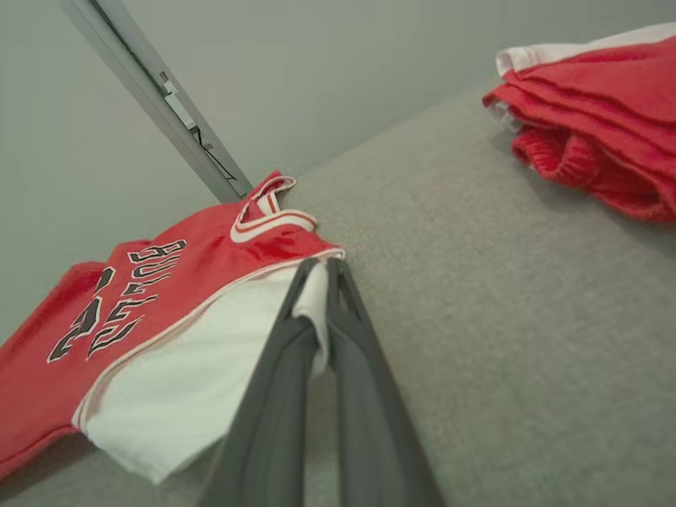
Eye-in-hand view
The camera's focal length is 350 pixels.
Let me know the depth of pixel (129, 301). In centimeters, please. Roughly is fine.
26 centimeters.
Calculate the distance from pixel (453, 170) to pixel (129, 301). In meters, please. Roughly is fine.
0.26 meters.
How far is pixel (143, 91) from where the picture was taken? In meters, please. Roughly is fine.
0.53 meters.
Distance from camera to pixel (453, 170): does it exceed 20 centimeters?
Yes.
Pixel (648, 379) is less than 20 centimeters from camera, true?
Yes.
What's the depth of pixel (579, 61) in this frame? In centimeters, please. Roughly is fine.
19 centimeters.
